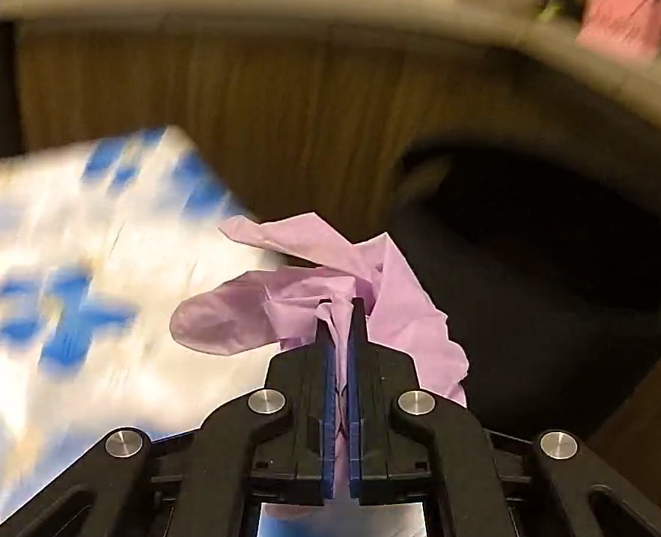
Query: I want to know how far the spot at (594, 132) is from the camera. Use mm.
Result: About 536 mm from the camera.
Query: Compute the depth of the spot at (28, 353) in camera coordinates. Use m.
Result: 0.200 m or so.
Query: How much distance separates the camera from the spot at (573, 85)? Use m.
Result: The spot at (573, 85) sits about 0.574 m away.
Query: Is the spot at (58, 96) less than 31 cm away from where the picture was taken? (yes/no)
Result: No.
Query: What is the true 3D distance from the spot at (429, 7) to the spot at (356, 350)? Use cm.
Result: Looks like 72.3 cm.
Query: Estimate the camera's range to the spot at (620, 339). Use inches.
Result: The depth is 6.9 in.
